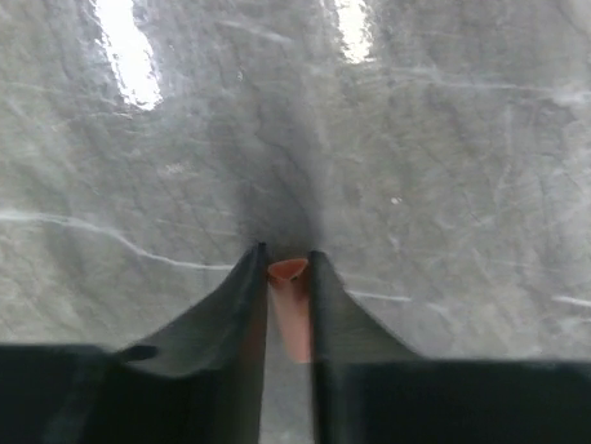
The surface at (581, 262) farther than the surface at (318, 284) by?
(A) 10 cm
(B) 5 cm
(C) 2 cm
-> B
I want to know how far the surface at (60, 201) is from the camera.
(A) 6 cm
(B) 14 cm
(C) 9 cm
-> B
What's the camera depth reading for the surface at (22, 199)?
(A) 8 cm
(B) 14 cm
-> B
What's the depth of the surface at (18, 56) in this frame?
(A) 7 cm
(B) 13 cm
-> B
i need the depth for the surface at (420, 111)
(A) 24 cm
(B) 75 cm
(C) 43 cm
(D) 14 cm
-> D
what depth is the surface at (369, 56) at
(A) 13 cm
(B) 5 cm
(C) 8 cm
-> A
